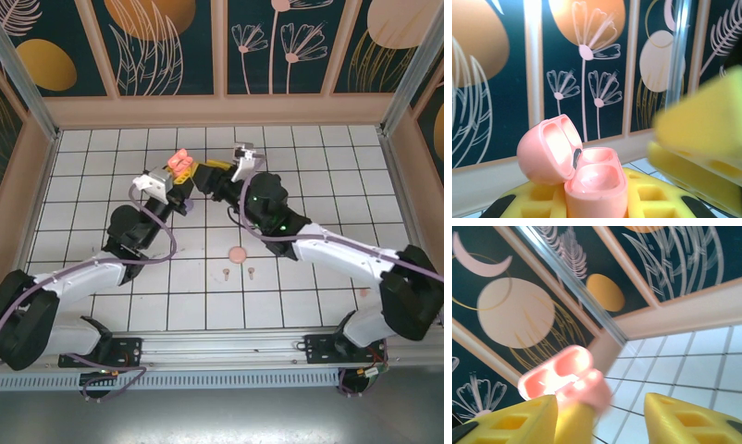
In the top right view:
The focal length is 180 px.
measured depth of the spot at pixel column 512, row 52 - 17.7 in
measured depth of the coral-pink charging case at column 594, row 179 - 2.6 in
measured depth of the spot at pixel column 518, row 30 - 17.6 in
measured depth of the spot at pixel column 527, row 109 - 19.6 in
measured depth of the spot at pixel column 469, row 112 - 16.7 in
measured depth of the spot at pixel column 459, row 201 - 17.7 in
